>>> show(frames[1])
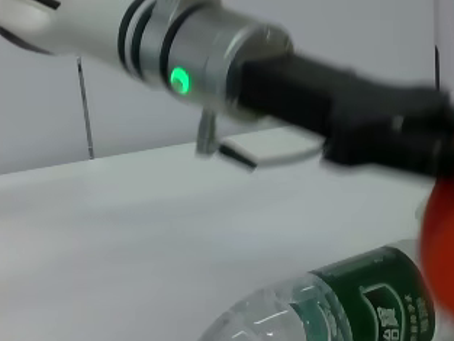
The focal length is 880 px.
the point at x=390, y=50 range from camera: 0.992 meters
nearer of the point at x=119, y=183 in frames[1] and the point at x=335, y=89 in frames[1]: the point at x=335, y=89 in frames[1]
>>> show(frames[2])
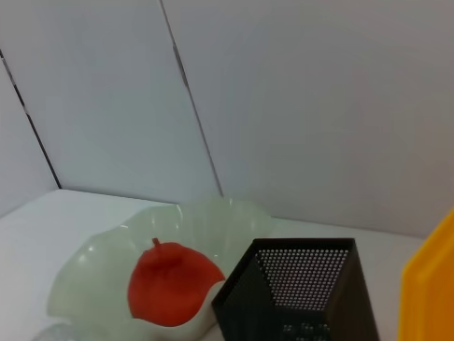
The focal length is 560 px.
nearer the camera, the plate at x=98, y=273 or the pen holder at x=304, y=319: the pen holder
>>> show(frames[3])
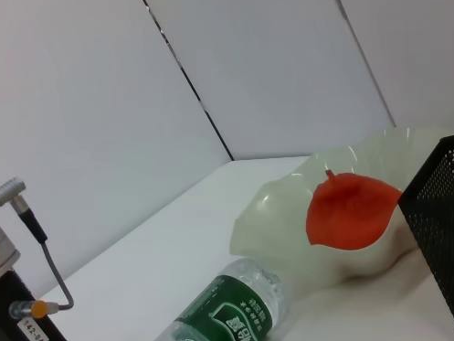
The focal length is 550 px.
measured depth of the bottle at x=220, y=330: 0.399 meters
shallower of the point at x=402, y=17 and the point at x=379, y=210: the point at x=379, y=210
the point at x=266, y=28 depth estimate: 0.711 meters
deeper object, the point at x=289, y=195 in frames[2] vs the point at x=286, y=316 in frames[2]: the point at x=289, y=195 in frames[2]
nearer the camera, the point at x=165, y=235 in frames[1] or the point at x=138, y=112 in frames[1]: the point at x=165, y=235 in frames[1]
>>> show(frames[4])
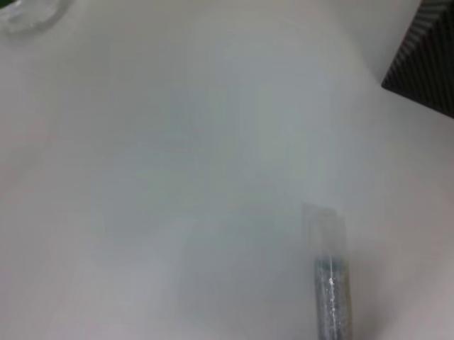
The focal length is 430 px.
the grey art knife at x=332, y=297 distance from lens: 0.185 meters
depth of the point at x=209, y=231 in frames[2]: 0.598 meters
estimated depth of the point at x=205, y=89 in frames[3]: 0.925 meters
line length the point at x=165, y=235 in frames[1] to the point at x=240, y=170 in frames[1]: 0.161 meters
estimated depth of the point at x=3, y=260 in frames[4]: 0.198 meters
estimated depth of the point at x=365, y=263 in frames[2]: 0.518 meters
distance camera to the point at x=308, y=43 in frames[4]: 0.202 meters
